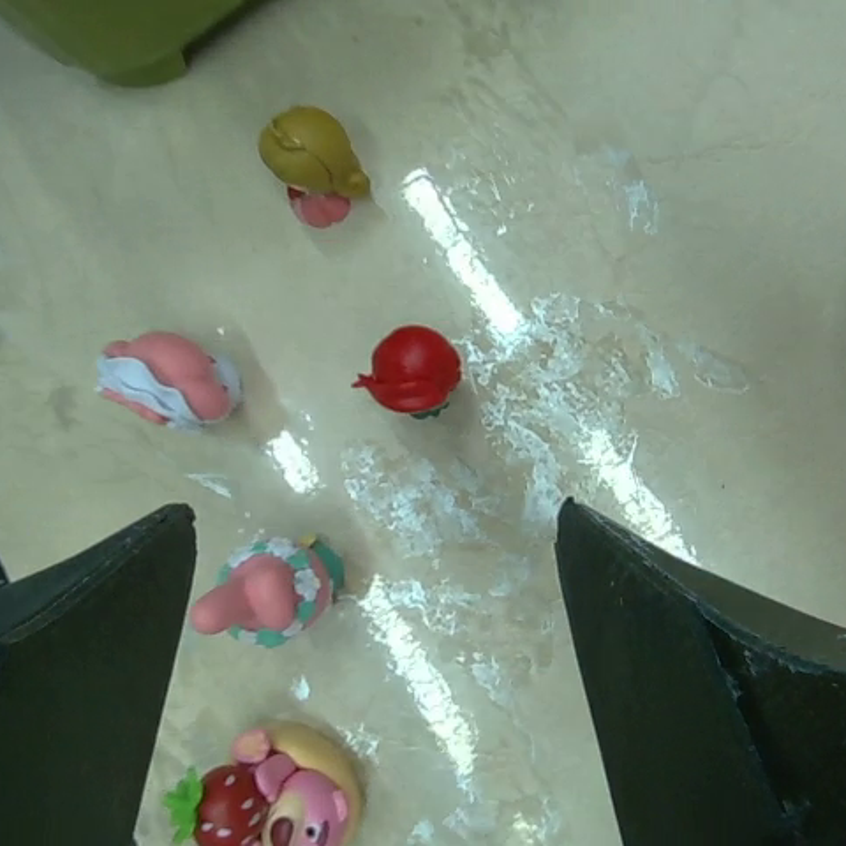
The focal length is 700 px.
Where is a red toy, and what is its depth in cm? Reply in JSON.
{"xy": [418, 369], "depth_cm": 25.7}
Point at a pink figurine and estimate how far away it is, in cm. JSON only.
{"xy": [178, 386], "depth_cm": 27.6}
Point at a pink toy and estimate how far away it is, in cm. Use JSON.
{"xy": [277, 586], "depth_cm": 25.0}
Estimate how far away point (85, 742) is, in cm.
9.5
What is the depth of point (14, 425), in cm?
35.3
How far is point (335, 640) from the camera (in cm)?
30.3
